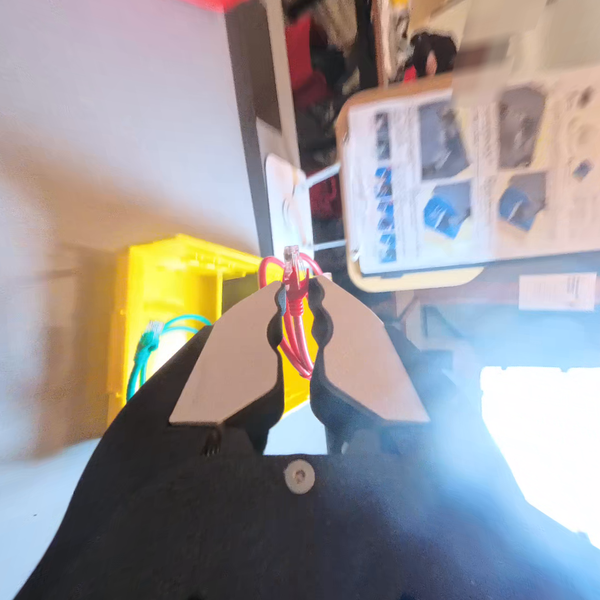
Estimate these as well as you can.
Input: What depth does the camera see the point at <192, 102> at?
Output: 36.0 cm
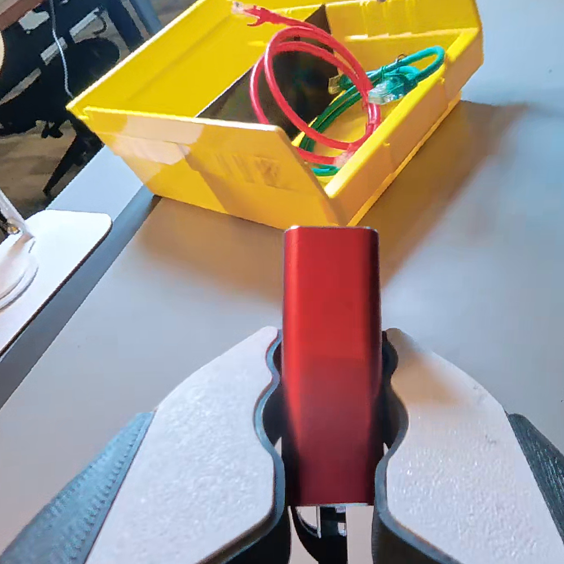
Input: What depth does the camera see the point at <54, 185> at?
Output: 257.6 cm
